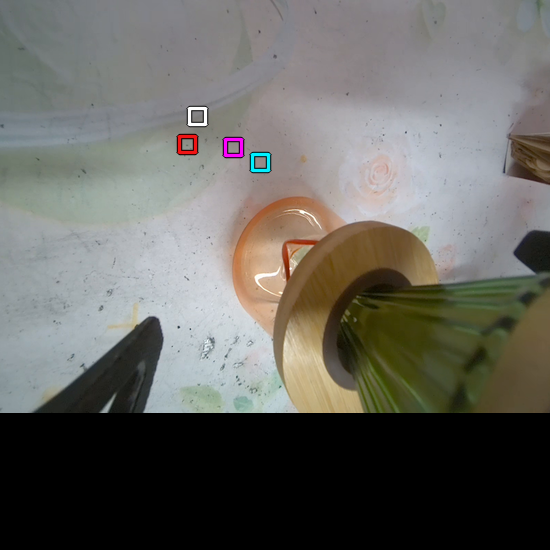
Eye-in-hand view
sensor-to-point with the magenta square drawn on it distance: 18.0 cm
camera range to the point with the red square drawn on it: 16.8 cm
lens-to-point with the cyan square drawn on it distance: 18.9 cm
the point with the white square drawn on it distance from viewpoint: 16.8 cm
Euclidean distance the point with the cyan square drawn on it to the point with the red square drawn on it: 5.7 cm
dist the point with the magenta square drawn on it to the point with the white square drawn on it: 3.2 cm
